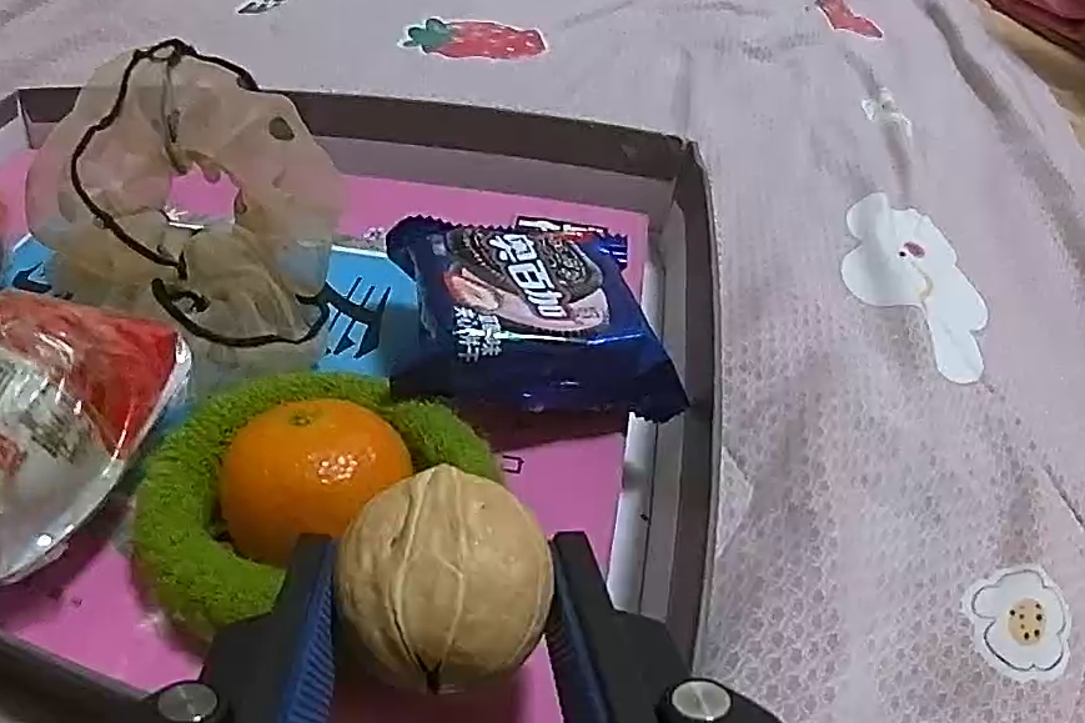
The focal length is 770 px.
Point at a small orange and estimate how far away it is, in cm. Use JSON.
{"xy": [312, 473], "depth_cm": 14.2}
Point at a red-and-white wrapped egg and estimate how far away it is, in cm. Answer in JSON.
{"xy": [31, 436], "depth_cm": 13.3}
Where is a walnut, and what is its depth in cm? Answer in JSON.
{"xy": [446, 573], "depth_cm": 10.0}
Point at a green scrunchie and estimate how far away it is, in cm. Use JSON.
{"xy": [181, 523], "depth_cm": 14.4}
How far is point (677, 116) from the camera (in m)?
0.34
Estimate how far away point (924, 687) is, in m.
0.14
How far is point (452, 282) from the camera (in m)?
0.18
